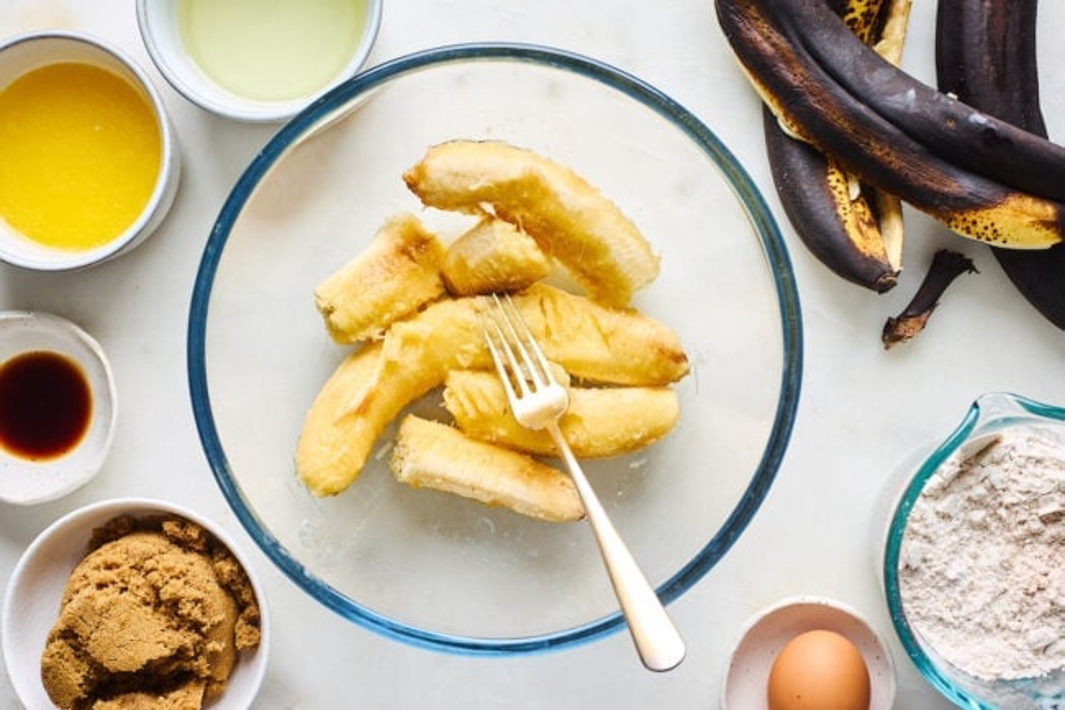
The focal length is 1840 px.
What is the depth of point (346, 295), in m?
0.790
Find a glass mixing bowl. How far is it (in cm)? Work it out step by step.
Location: (457, 537)
Edge pixels: (197, 423), (792, 276)
Span in the image = √((792 - 197)² + (423 - 276)²) = 613 px
Actual span ≈ 27.5 cm
Depth = focal length · actual span / span in the image = 1840 · 27.5 / 613 = 82.5 cm
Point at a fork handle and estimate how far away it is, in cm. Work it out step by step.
Location: (625, 574)
Edge pixels: (552, 423), (670, 666)
Span in the image = √((670 - 552)² + (666 - 423)²) = 270 px
Actual span ≈ 11.0 cm
Depth = focal length · actual span / span in the image = 1840 · 11.0 / 270 = 75.0 cm
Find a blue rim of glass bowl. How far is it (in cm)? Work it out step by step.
Location: (649, 102)
Edge pixels: (197, 422), (787, 259)
Span in the image = √((787 - 197)² + (422 - 259)²) = 612 px
Actual span ≈ 26.8 cm
Depth = focal length · actual span / span in the image = 1840 · 26.8 / 612 = 80.6 cm
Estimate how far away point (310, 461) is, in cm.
78.0
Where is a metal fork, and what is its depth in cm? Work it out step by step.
Location: (544, 415)
Edge pixels: (489, 297), (672, 668)
Span in the image = √((672 - 489)² + (668 - 297)²) = 414 px
Actual span ≈ 17.4 cm
Depth = focal length · actual span / span in the image = 1840 · 17.4 / 414 = 77.3 cm
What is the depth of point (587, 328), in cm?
79.3
